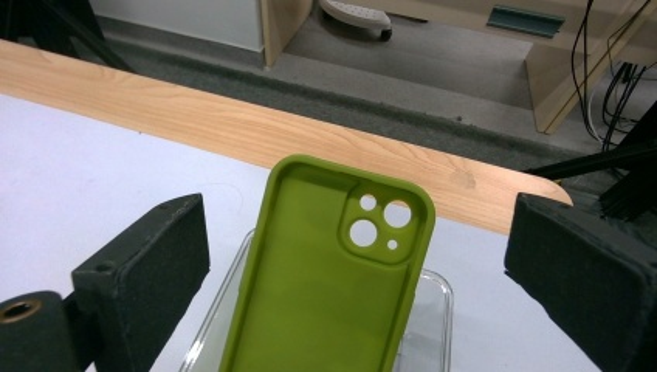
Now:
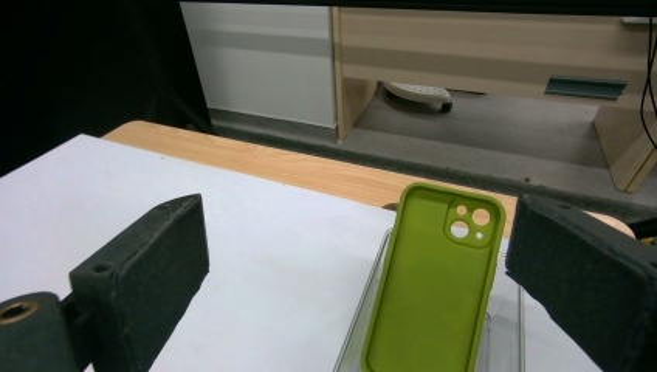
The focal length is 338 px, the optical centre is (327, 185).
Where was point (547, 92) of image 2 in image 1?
[489, 24]
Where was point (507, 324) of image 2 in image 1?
[428, 346]
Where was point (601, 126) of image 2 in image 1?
[532, 65]
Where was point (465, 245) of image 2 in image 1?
[370, 260]
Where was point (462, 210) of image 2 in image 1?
[369, 202]
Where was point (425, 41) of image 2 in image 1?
out of view
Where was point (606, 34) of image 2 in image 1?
out of view
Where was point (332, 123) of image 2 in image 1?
[257, 46]
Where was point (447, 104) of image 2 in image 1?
[386, 31]
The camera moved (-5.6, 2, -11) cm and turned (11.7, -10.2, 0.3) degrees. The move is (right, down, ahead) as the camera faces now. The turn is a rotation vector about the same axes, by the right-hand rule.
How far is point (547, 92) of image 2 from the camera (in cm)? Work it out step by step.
Match in image 1: (489, 24)
Lens distortion: small
Corrected for the turn = (489, 24) rotated by (-11.7, 10.2, -0.3) degrees = (554, 89)
Shift in x = 554 − 547 = 7 px, too small to triangulate
Estimated depth ≈ 118.6 cm
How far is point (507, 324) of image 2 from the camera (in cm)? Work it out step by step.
Match in image 1: (428, 346)
Lens distortion: small
Corrected for the turn = (428, 346) rotated by (-11.7, 10.2, -0.3) degrees = (520, 459)
Shift in y = 459 − 324 = 135 px
Pixels from centre = 459 − 185 = 274 px
Depth = (focal length × move down − pixels from centre × move ahead) / shift = (338 × 2 − 274 × (-11)) / 135 = (676 − (-3014)) / 135 = 3690 / 135 = 27.3 cm
